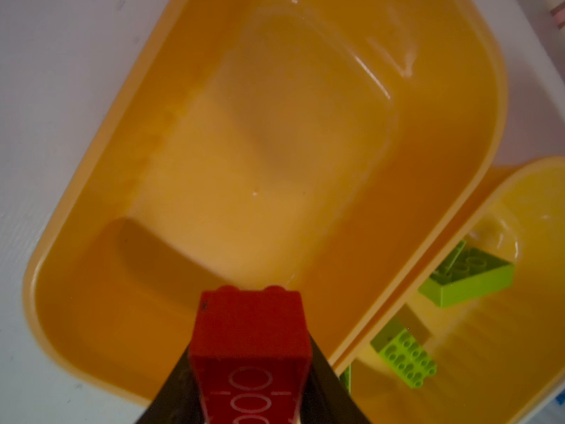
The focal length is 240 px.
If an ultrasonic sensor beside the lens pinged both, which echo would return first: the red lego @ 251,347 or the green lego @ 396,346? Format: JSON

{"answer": "the red lego"}

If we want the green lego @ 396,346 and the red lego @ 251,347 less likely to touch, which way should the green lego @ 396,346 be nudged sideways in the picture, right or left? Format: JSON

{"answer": "right"}

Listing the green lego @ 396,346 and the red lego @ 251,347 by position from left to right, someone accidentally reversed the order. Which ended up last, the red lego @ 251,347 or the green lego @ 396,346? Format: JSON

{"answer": "the red lego"}

